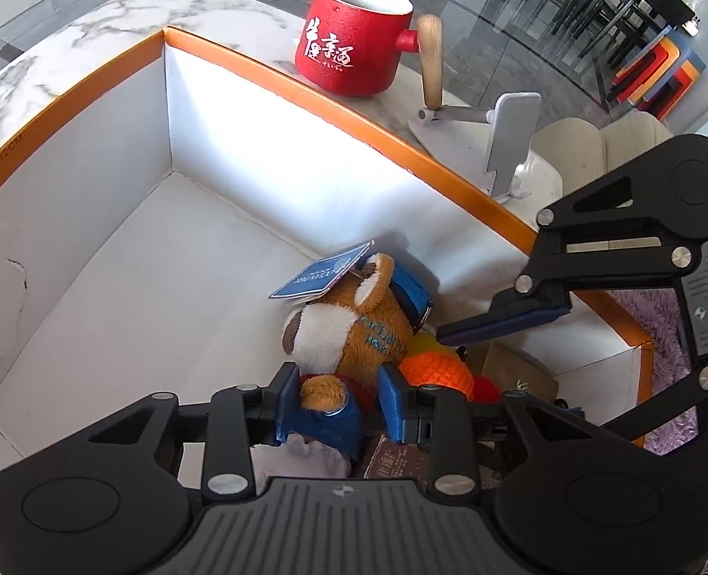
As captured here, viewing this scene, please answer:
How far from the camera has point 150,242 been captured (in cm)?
21.5

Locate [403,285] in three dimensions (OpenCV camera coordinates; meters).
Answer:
(0.024, -0.001, 0.187)

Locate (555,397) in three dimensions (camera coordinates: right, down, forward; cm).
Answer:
(12.5, 6.8, 20.9)

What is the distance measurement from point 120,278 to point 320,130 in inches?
5.72

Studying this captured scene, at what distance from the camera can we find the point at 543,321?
0.135m

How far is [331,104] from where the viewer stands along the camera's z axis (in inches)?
5.72

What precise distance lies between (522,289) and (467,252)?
5.0 centimetres

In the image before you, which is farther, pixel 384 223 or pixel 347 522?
pixel 384 223

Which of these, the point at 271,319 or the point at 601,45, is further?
the point at 601,45

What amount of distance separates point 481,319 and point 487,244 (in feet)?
0.132

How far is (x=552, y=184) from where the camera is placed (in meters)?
0.374

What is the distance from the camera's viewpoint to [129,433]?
7.6 centimetres

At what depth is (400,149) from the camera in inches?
5.90

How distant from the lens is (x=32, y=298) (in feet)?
0.512

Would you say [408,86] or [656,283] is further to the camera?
[408,86]

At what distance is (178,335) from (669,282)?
0.229 m

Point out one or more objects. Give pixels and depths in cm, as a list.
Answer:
- plush bear [356,332]: 15.9 cm
- orange-rimmed box [289,84]: 14.5 cm
- marble counter [56,53]: 25.4 cm

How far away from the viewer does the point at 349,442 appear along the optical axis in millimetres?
141
